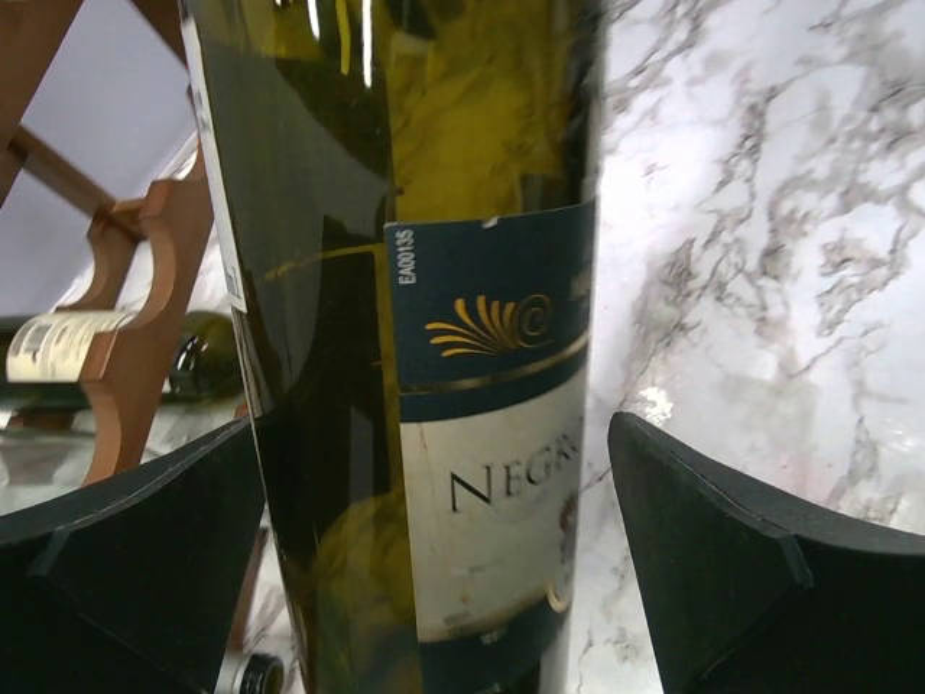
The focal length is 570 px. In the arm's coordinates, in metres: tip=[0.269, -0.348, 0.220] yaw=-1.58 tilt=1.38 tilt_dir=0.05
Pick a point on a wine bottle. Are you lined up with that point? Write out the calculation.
Wine bottle: at (399, 158)
Spot straight below the gripper: (441, 425)
Gap right in the image ≈ 0.021 m (measured in the arm's xy plane; from this camera angle, the point appears left of the landing spot)
Gap up in the image ≈ 0.009 m
Image right, in the arm's axes = (cos(yaw), sin(yaw)) = (cos(-1.58), sin(-1.58)) = (-0.009, -1.000)
Image up, in the arm's axes = (-sin(yaw), cos(yaw)) = (1.000, -0.009)
Move = gap right × image right + gap up × image up = 0.021 × (-0.009, -1.000) + 0.009 × (1.000, -0.009) = (0.009, -0.021) m
New position = tip + move = (0.269, -0.348) + (0.009, -0.021) = (0.278, -0.369) m
Length of the move = √(0.009² + (-0.021)²) = 0.023 m
Lined up (within 0.02 m)? 0.023 ≥ 0.02, so no
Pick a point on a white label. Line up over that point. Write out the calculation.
White label: at (49, 347)
Spot straight below the gripper: (441, 425)
Gap right in the image ≈ -0.320 m
Gap up in the image ≈ 0.130 m
Image right, in the arm's axes = (cos(yaw), sin(yaw)) = (cos(-1.58), sin(-1.58)) = (-0.009, -1.000)
Image up, in the arm's axes = (-sin(yaw), cos(yaw)) = (1.000, -0.009)
Move = gap right × image right + gap up × image up = -0.320 × (-0.009, -1.000) + 0.130 × (1.000, -0.009) = (0.133, 0.319) m
New position = tip + move = (0.269, -0.348) + (0.133, 0.319) = (0.402, -0.029) m
Length of the move = √(0.133² + 0.319²) = 0.346 m
Lined up already (within 0.02 m)? 0.346 ≥ 0.02, so no
